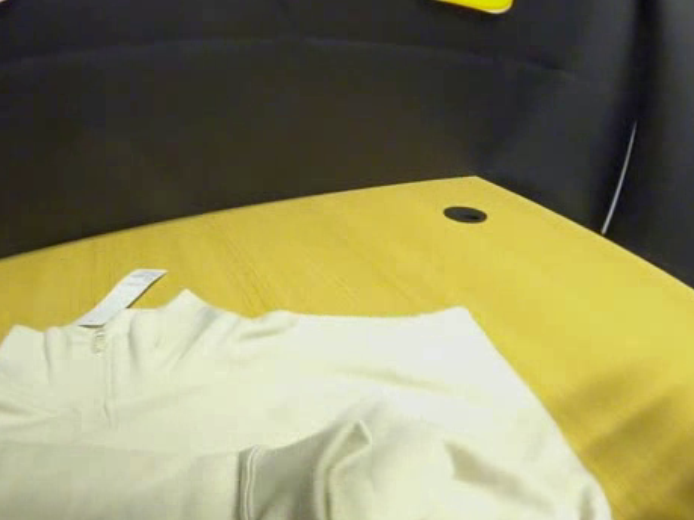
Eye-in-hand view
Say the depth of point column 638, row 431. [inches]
11.1 inches

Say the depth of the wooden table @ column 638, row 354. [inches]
14.3 inches

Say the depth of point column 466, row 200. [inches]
26.0 inches

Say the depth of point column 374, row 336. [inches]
13.6 inches

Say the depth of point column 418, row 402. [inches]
11.7 inches

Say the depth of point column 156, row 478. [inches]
7.7 inches

